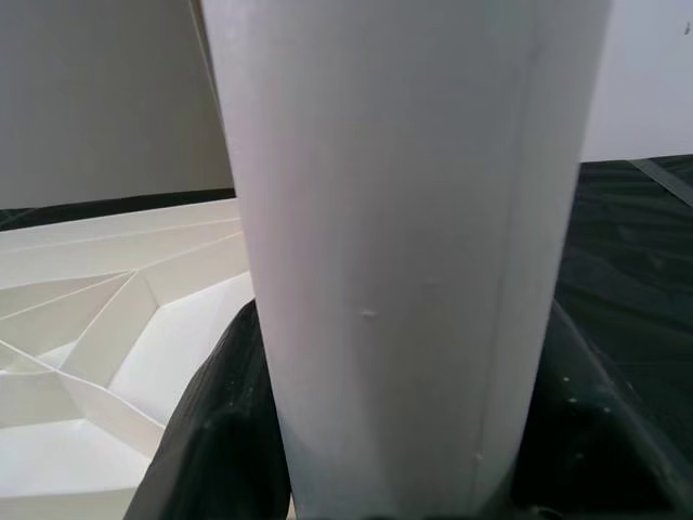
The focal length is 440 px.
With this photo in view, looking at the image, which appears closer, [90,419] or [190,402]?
[190,402]

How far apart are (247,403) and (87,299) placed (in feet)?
0.933

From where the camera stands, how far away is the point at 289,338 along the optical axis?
0.054 metres

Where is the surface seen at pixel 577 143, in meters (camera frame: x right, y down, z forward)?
(0.027, -0.013, 0.052)

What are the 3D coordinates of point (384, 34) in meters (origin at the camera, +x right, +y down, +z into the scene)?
(0.004, -0.022, 0.043)

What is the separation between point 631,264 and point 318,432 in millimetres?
314

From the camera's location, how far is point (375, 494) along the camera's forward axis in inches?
2.27

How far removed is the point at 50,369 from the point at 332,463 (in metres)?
0.246

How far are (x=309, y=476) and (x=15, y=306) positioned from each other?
0.340 meters

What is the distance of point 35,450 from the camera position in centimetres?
20.9

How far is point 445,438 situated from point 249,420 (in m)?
0.025

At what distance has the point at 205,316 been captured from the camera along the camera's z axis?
0.928 feet

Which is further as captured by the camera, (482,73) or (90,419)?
(90,419)

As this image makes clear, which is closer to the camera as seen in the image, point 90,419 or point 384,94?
point 384,94

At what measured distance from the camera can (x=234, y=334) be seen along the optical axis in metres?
0.070

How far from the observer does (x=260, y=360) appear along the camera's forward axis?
0.064 m

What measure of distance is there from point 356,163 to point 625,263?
12.52 inches

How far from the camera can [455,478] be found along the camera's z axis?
0.183 feet

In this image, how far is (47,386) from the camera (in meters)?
0.235

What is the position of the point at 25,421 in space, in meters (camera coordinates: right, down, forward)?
(-0.165, 0.085, 0.224)

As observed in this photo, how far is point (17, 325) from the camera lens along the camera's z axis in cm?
28.3
